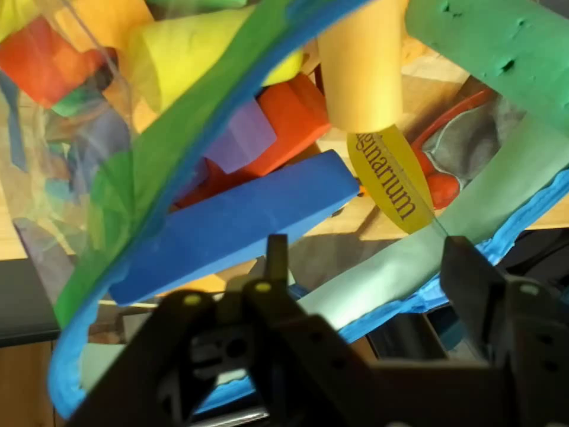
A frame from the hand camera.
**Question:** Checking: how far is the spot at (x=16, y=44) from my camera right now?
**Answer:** 220 mm.

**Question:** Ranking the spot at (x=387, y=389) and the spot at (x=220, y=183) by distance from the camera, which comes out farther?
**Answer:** The spot at (x=220, y=183).

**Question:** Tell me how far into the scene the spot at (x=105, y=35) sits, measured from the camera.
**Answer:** 185 mm.

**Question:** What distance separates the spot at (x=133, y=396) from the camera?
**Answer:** 82 mm.

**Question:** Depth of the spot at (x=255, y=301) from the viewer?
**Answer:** 115 mm.

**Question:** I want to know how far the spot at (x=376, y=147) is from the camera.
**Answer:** 395 mm.

